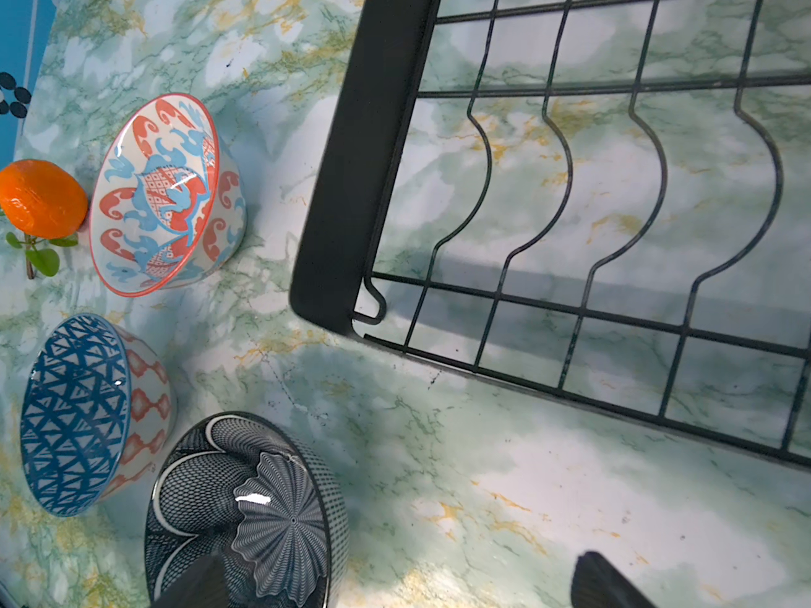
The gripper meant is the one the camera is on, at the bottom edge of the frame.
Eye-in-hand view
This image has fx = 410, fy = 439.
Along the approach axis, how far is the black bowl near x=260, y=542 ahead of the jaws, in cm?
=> 9.7
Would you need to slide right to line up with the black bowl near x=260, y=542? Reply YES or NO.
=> NO
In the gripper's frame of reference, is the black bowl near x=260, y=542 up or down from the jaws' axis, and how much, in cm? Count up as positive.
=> -10.9
